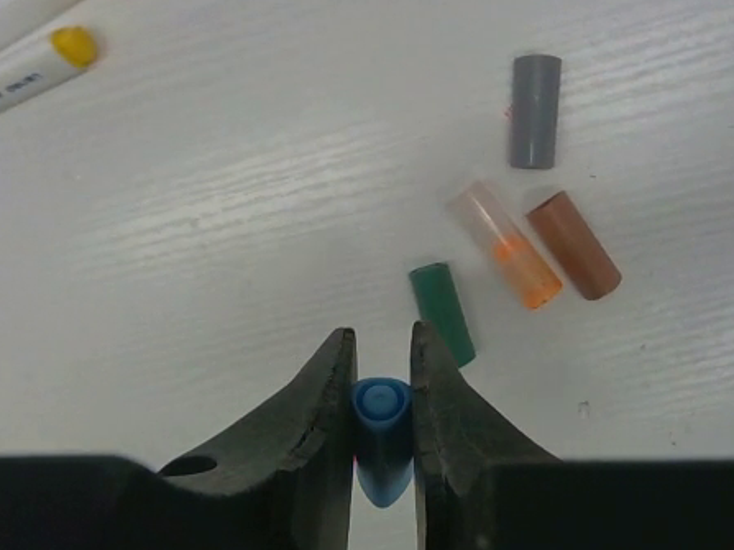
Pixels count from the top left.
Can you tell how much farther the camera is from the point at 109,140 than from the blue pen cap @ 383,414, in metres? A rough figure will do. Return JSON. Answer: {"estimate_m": 0.09}
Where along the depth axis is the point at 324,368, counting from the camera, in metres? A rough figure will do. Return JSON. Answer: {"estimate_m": 0.12}
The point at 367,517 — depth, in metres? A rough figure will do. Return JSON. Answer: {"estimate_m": 0.21}
